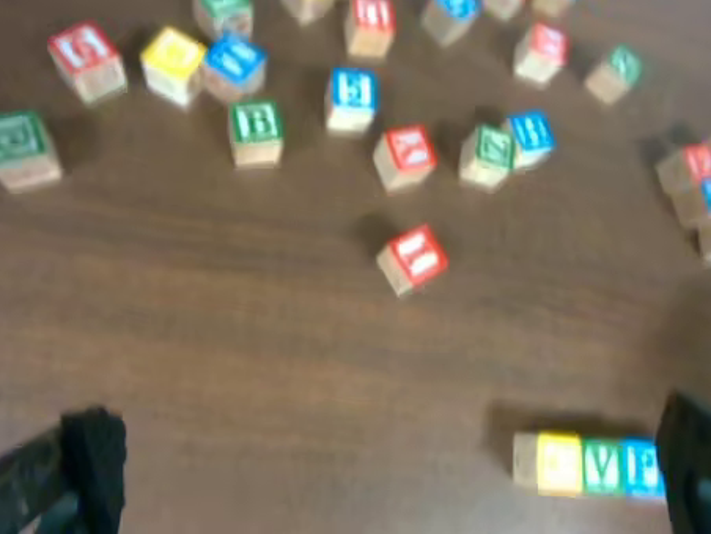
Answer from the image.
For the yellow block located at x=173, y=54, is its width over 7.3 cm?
no
